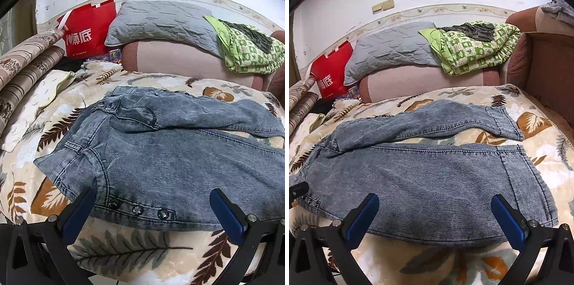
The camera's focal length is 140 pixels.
(1) Check whether the distance from the camera to the leaf-patterned blanket located at (x=130, y=252) is below 0.05 metres. Reply YES or NO.
Solution: NO
(2) Check whether the distance from the camera to the grey denim pants located at (x=185, y=167) is below 0.08 metres. Reply YES or NO.
Solution: NO
(3) Check whether the distance from the camera to the point at (x=42, y=205) is below 0.3 metres. Reply YES or NO.
Solution: YES
(4) Check whether the distance from the camera to the point at (x=185, y=175) is below 0.1 metres. Reply YES or NO.
Solution: NO
(5) Check whether the distance from the camera to the point at (x=108, y=167) is below 0.4 metres. Reply YES or NO.
Solution: YES
(6) Check whether the distance from the camera to the point at (x=66, y=81) is below 0.2 metres. Reply YES or NO.
Solution: NO
(7) Depth check: is the point at (x=77, y=140) in front of the point at (x=210, y=247) from the camera's point of view? Reply YES or NO.
Solution: NO
